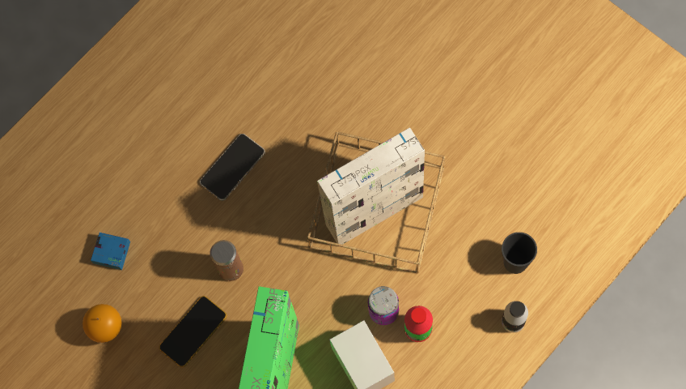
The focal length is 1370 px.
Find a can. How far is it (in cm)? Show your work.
Position in the image: (226, 260)
Edge pixels: (215, 266), (238, 254)
Apparent size = sqrt((238 - 215)^2 + (266 - 254)^2) = 26 px
True size: about 5.1 cm
Distance = focal length * true size / apparent size = 1370 * 5.1 / 26 = 268.7 cm
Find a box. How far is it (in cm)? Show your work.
Position in the image: (362, 358)
Edge pixels: (344, 370), (380, 349)
Apparent size = sqrt((380 - 344)^2 + (370 - 349)^2) = 42 px
True size: about 8.1 cm
Distance = focal length * true size / apparent size = 1370 * 8.1 / 42 = 264.2 cm
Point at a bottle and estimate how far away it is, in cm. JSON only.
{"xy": [514, 316], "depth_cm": 268.7}
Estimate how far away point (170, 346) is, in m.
2.801
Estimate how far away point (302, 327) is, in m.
2.809
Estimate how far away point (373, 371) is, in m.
2.680
